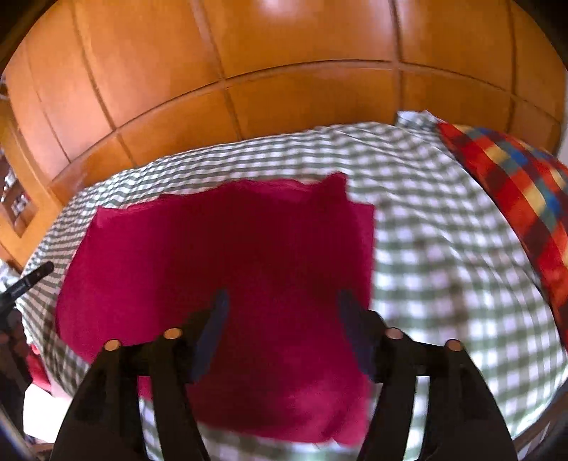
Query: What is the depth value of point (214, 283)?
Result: ~19.8 cm.
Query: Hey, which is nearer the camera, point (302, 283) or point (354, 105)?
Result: Point (302, 283).
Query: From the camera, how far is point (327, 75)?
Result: ~37.2 cm.
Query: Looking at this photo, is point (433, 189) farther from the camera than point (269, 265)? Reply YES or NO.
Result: YES.
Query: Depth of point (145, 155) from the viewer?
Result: ~56.0 cm.
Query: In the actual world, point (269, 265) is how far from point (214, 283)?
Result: ~5.5 cm.
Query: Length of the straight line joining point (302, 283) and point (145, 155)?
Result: ~66.3 cm.
